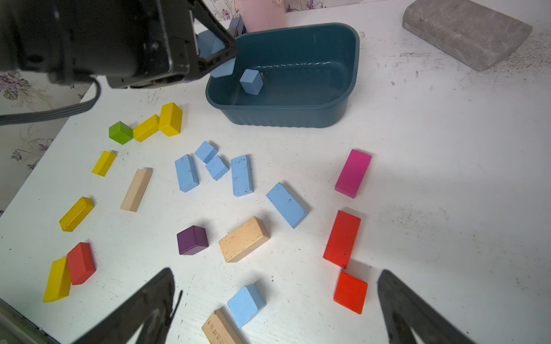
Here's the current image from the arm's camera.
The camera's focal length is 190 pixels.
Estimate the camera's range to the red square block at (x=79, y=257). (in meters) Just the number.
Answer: 0.333
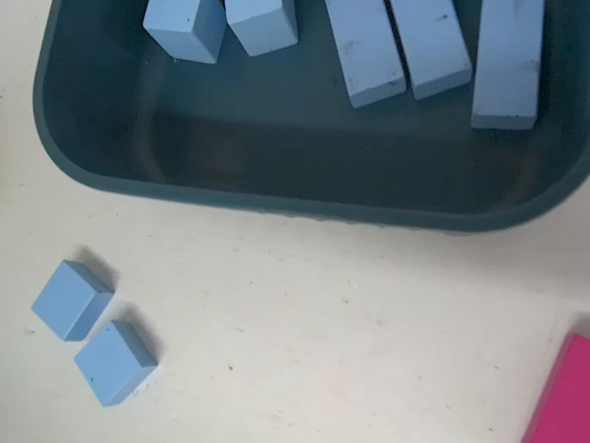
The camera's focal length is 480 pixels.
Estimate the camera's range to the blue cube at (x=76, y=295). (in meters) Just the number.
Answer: 0.255
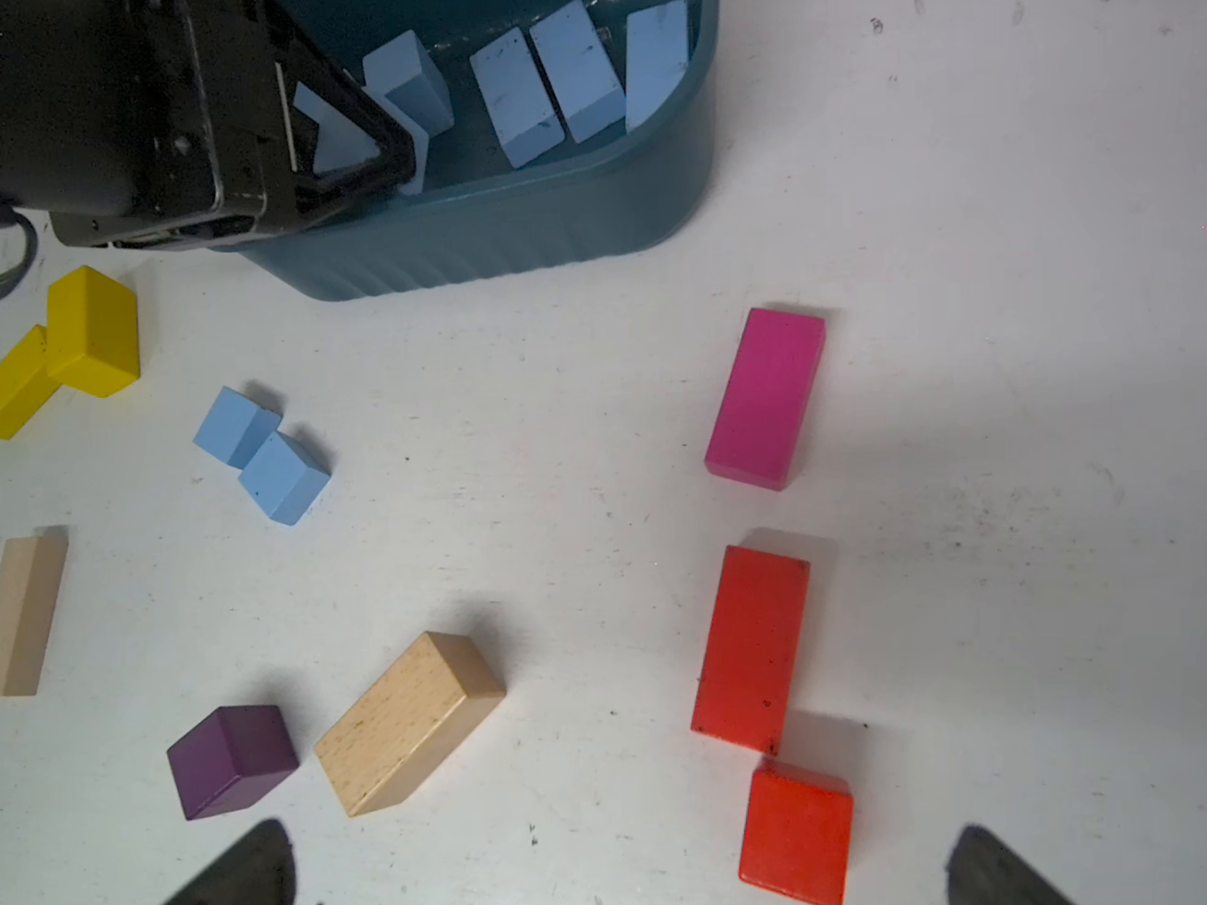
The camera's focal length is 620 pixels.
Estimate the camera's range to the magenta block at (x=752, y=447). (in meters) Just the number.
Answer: 0.225
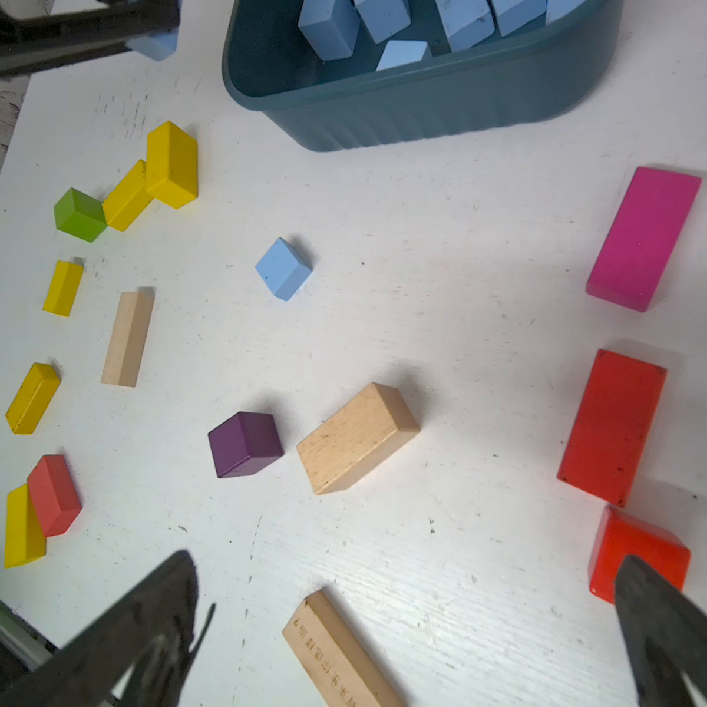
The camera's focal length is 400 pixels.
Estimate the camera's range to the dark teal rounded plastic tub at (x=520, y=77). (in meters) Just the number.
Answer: 0.198
